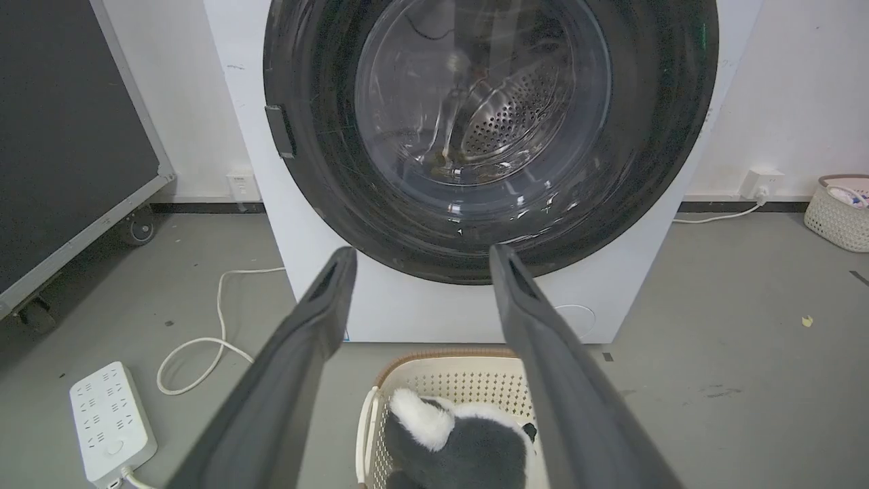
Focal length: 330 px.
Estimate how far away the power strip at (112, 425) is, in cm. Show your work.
Physical size ≈ 11.0 cm
Endpoints: (79, 438), (144, 413)
Apparent size = √((144 − 79)² + (438 − 413)²) = 70 px
Depth = focal length × physical size ÷ apparent size = 330 × 11.0 ÷ 70 = 51.9 cm
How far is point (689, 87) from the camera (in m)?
0.336
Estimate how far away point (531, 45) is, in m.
0.384
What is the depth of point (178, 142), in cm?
100.3
